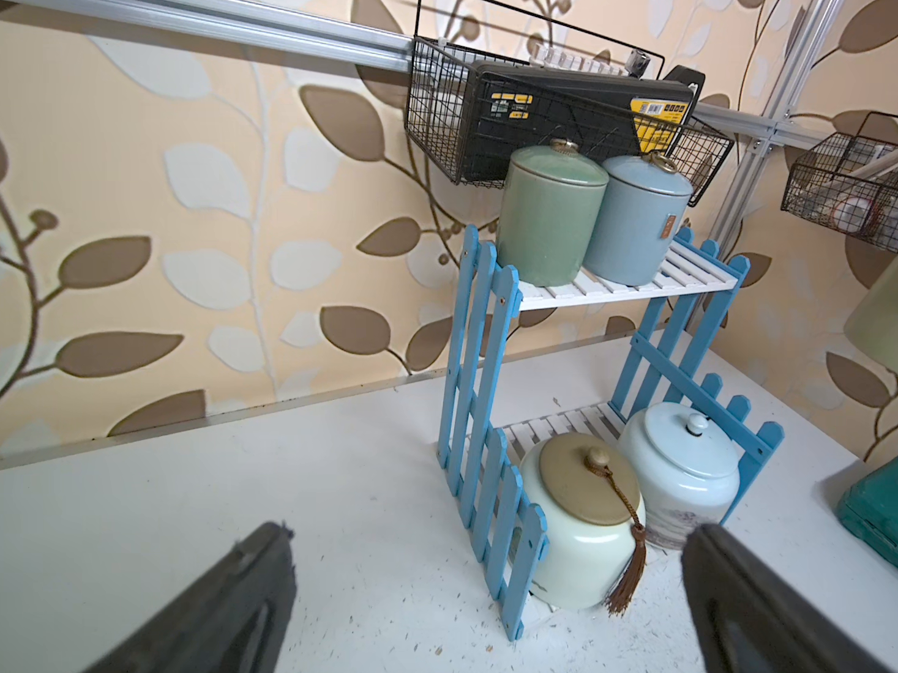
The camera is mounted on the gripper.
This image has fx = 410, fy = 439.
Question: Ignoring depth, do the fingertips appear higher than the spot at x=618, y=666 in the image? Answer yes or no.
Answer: Yes.

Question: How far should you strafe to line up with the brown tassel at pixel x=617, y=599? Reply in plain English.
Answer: My estimate is 11.6cm right.

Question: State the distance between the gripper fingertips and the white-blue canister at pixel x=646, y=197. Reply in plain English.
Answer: I'd put it at 30.1cm.

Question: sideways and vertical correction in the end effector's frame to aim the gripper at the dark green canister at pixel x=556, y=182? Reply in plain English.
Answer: It's 4.7cm right and 3.2cm up.

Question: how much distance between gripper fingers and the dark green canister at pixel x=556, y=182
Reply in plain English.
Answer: It measures 24.9cm.

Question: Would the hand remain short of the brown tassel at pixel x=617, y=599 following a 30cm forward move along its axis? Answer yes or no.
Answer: no

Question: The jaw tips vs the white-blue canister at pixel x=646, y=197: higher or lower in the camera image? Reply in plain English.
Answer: In the camera image, the jaw tips appear lower than the white-blue canister at pixel x=646, y=197.

